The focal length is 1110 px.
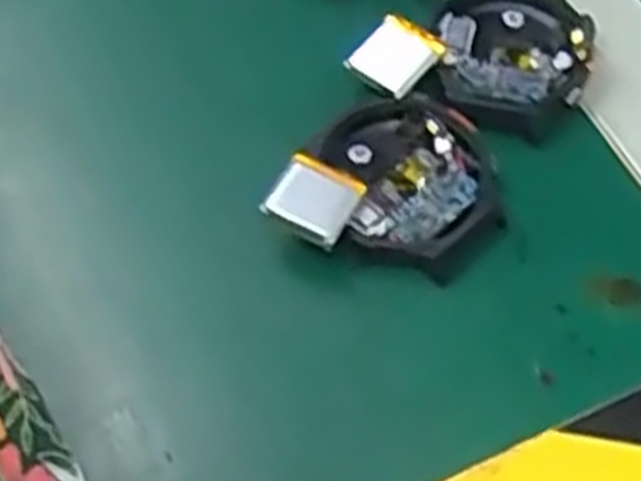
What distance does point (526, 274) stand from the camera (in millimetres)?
299

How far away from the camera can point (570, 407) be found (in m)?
0.281

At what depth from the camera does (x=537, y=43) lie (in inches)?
13.35

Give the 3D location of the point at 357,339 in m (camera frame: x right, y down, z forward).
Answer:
(0.010, 0.026, 0.301)

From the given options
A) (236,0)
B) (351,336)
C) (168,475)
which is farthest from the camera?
(236,0)

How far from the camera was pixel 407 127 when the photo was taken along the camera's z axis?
32.0 centimetres

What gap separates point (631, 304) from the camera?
11.64 inches

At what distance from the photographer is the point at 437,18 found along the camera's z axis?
34.0cm

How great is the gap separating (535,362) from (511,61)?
0.326 feet

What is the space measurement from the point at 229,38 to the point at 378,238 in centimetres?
9.6

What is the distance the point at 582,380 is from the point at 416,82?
0.315 feet

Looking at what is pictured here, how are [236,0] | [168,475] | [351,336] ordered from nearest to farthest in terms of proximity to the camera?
[168,475] → [351,336] → [236,0]

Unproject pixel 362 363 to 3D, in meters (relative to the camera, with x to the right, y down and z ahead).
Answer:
(0.011, 0.032, 0.296)

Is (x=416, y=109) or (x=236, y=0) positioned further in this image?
(x=236, y=0)

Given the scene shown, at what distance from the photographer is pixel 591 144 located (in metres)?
0.320

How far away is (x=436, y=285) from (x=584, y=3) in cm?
10.7

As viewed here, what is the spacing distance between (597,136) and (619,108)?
12mm

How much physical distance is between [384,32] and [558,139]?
0.060 m

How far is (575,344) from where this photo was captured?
289 millimetres

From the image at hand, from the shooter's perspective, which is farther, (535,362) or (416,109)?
(416,109)

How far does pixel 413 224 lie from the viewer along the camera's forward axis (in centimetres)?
29.9

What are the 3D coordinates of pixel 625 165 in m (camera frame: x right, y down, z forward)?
(0.089, -0.022, 0.319)
